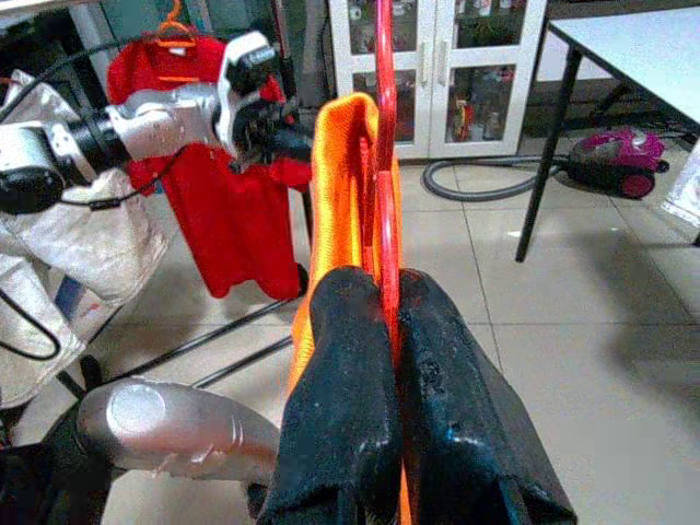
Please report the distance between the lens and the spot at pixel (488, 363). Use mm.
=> 69mm from the camera.
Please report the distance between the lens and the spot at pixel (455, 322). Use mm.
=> 76mm from the camera.
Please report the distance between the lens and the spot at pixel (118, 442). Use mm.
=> 446mm from the camera.
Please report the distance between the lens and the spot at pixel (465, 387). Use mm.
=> 61mm from the camera.
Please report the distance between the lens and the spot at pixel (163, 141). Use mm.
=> 417mm from the camera.
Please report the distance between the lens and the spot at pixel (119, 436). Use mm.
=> 447mm from the camera.
